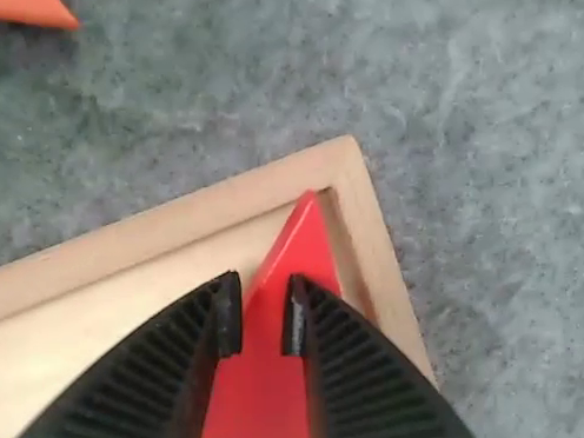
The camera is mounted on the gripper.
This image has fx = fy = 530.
Relative to the camera, is pixel <58, 269> farther off than pixel <445, 249>? Write 1 for yes and 0 for no.
0
Along the viewing direction, how far away is pixel <81, 47>?
125 mm.
Need the farther of the tray at pixel <131, 236> and pixel <566, 433> from the camera.
Pixel <566, 433>.
Estimate depth: pixel <504, 404>.
161 mm.
distance the tray at pixel <131, 236> and pixel <445, 249>
85 mm.
Estimate how far from the lens pixel <227, 340> is.
119 mm.
Guess how far pixel <78, 319> is from the lens.
128 mm.
